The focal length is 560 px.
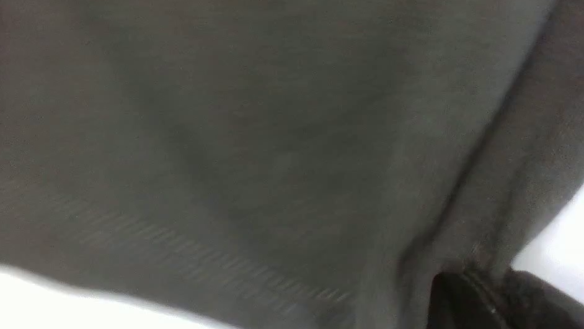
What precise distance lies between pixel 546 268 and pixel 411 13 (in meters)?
0.064

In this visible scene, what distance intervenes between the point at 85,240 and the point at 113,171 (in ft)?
0.070

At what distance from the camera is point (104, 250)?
0.142 metres

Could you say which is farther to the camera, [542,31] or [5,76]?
[5,76]

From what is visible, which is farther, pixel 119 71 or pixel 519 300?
pixel 119 71

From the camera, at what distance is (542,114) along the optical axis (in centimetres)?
11.8

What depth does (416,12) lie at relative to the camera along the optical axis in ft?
0.379

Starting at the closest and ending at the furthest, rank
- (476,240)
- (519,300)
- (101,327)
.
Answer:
(519,300) < (476,240) < (101,327)

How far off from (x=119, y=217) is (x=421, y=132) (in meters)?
0.076

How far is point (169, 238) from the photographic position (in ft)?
0.456

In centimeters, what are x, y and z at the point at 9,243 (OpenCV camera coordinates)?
(-7.5, 2.1, 14.6)

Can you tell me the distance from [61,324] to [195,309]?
4.4cm

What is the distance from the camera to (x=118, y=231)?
140 mm

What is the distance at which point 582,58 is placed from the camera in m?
0.114

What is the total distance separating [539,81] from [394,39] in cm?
3.1

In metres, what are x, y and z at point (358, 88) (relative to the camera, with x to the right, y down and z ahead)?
(0.015, -0.017, 0.123)

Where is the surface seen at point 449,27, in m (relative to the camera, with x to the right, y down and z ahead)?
(0.032, -0.028, 0.115)

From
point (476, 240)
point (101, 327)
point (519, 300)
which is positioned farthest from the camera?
point (101, 327)

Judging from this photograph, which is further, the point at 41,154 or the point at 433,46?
the point at 41,154

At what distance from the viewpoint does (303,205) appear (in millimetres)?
134

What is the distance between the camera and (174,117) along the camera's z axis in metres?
0.131

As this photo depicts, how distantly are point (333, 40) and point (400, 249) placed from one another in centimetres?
5.0

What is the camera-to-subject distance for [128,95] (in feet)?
0.429
